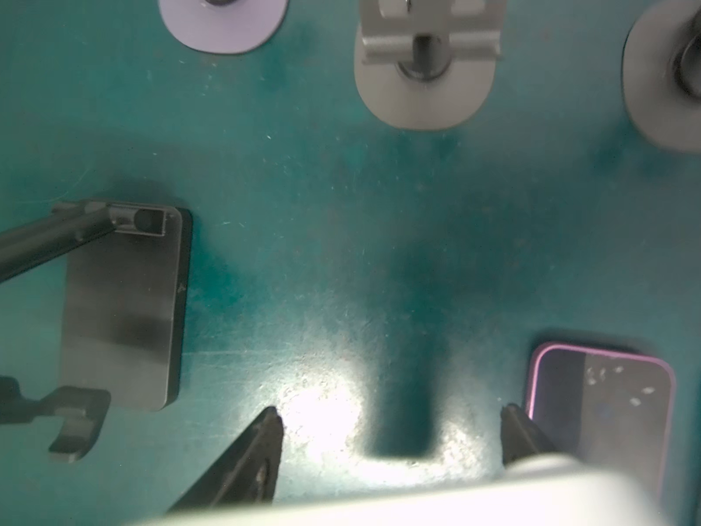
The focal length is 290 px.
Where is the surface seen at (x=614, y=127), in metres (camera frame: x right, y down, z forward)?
(0.148, -0.071, 0.145)

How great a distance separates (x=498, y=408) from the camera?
0.530 ft

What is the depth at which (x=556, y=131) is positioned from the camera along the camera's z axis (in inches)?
5.97

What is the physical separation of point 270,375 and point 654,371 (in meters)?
0.21

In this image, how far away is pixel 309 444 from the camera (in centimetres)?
18.4

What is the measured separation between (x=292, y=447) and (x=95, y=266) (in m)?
0.16

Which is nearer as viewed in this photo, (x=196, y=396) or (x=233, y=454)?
(x=233, y=454)

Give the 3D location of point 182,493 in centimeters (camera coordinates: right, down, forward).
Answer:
(-10.1, 13.2, 20.2)

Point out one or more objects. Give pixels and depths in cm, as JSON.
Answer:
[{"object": "pink-rimmed phone", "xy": [599, 410], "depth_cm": 14.9}, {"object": "empty black phone stand", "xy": [123, 305], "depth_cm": 20.0}]

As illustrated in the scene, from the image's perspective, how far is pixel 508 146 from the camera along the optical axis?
0.16m

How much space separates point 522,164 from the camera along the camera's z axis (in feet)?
0.51

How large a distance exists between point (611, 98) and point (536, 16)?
0.06 m

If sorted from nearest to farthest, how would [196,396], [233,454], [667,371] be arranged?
[233,454] < [667,371] < [196,396]

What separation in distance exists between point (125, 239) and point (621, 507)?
31.8 centimetres

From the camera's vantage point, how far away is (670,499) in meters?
0.14

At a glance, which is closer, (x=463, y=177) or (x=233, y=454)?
(x=233, y=454)

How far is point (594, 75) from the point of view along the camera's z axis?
14.7cm

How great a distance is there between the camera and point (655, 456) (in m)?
0.14
